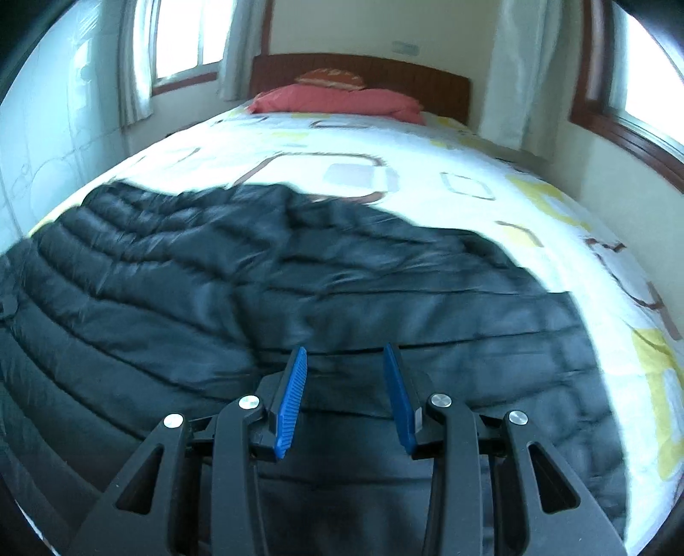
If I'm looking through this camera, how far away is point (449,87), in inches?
around 48.3 in
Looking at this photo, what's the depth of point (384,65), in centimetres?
around 118.7 cm
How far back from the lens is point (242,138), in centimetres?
around 62.7 cm
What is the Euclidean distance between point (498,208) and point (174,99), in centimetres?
around 223.5 cm
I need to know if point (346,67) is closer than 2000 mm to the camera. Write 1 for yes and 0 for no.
1
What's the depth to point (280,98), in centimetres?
around 101.5 cm
